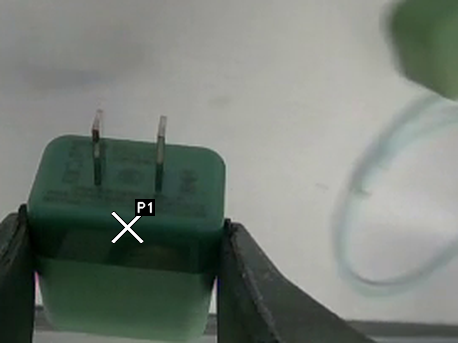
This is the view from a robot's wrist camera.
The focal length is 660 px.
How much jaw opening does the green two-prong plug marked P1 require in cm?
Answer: Approx. 4.1 cm
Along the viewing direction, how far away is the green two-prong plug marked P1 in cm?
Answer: Approx. 13.9 cm
